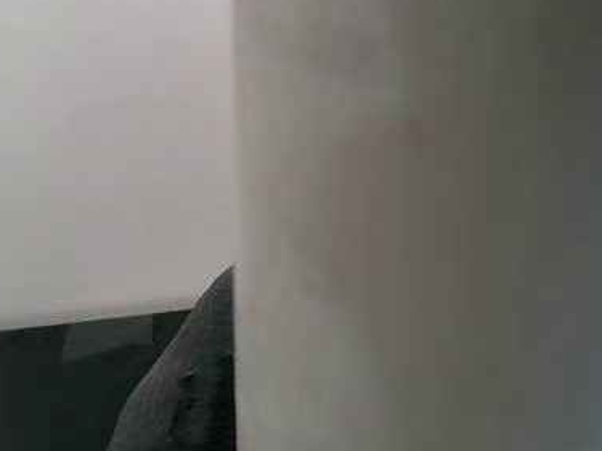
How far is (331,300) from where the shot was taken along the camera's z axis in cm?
8.0

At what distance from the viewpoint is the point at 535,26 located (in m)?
0.07

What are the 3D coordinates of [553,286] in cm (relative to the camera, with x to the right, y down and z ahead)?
(2.6, 0.6, 6.6)

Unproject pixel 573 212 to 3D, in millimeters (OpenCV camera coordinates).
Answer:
(29, -1, 69)

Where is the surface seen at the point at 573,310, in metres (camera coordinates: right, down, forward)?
(0.028, 0.009, 0.065)

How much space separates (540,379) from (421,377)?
0.01m

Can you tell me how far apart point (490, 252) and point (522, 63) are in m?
0.02

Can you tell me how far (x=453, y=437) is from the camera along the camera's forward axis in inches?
2.44

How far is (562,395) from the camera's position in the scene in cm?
6.2

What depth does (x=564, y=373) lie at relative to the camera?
6.3 centimetres

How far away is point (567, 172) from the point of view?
0.229 feet

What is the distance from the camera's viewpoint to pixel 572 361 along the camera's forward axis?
0.06 metres

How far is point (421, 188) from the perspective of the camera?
8.1cm

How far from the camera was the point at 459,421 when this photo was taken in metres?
0.06

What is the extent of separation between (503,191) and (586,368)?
0.069 ft

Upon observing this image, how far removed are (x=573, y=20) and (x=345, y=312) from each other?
0.04 m

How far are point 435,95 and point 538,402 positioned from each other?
4.1 centimetres

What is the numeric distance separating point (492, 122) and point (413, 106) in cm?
1.6
